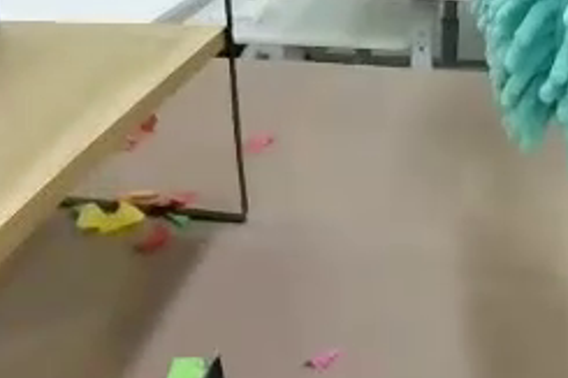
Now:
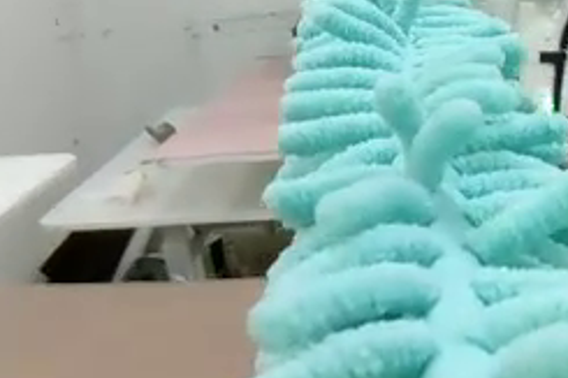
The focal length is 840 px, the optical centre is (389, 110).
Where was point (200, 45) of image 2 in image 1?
out of view
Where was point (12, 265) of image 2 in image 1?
hidden
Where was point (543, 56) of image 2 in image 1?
out of view
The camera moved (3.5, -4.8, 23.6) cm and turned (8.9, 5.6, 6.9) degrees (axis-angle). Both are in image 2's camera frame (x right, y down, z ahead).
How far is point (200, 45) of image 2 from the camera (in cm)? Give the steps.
Same point in image 1: out of view, so can't triangulate
Depth: about 327.8 cm
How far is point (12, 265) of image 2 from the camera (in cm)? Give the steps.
Same point in image 1: hidden, so can't triangulate
Depth: about 243.9 cm
